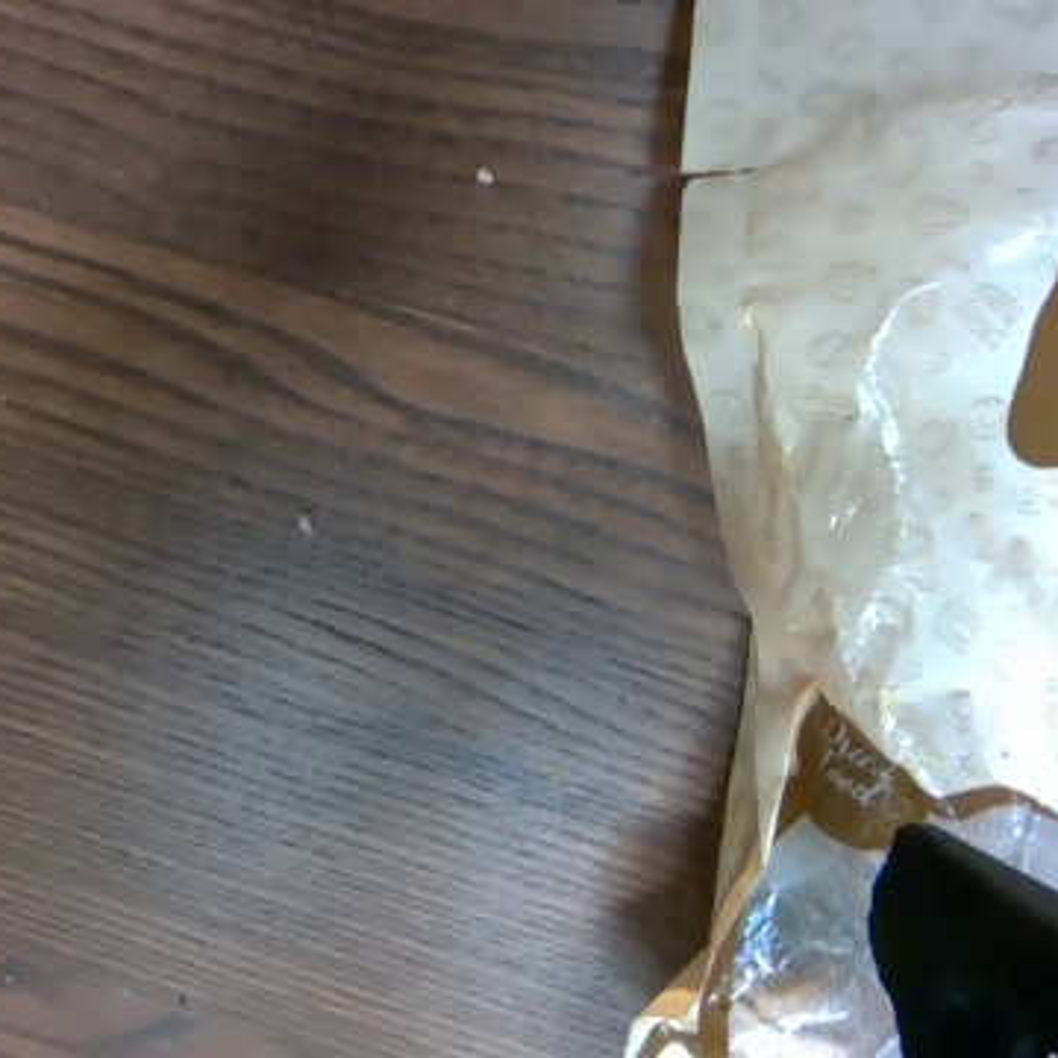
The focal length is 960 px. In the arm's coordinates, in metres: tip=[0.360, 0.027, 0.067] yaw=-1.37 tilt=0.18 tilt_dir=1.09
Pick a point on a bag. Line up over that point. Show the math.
Bag: pixel (1015, 207)
Going straight down, the gripper lands at: (462, 585)
Offset right in the image ≈ 0.065 m
Offset up in the image ≈ 0.063 m
Image right, in the arm's axes = (cos(yaw), sin(yaw)) = (cos(-1.37), sin(-1.37)) = (0.199, -0.980)
Image up, in the arm's axes = (-sin(yaw), cos(yaw)) = (0.980, 0.199)
Move = offset right × image right + offset up × image up = 0.065 × (0.199, -0.980) + 0.063 × (0.980, 0.199) = (0.075, -0.051) m
Goal = tip + move = (0.360, 0.027) + (0.075, -0.051) = (0.435, -0.024) m
Length of the move = √(0.075² + (-0.051)²) = 0.091 m
Lined up to begin with (within 0.02 m)? 0.091 ≥ 0.02, so no
